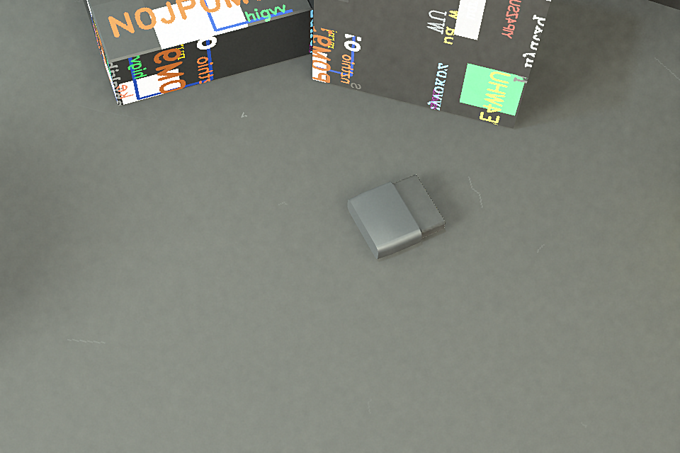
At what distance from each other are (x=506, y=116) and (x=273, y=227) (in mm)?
106

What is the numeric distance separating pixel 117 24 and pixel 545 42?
181 mm

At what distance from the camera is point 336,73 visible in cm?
47.1

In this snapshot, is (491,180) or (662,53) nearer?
(491,180)

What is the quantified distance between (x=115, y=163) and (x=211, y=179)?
0.129 ft

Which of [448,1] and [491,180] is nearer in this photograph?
[448,1]

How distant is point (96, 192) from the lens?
449mm

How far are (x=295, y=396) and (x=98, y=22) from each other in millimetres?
169

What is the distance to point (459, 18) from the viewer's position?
422 millimetres

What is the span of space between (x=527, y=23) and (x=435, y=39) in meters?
0.038

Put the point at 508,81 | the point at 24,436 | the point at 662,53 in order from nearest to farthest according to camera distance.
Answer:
the point at 24,436 < the point at 508,81 < the point at 662,53

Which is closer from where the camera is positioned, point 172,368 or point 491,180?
point 172,368

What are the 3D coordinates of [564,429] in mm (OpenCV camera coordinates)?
(80, 72, 408)

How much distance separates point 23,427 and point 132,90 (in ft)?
0.469

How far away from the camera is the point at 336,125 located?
469mm

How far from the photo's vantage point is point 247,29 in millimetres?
457

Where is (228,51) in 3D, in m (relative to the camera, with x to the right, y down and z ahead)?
(-0.045, -0.071, 0.464)

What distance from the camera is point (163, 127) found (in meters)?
0.465

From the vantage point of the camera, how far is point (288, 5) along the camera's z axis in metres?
0.460

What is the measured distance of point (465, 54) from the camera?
438mm

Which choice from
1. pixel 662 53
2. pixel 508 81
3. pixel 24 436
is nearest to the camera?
pixel 24 436

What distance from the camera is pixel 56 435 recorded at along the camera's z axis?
0.400 meters

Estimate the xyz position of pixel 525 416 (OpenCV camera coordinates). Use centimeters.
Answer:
(6.6, 6.8, 41.0)
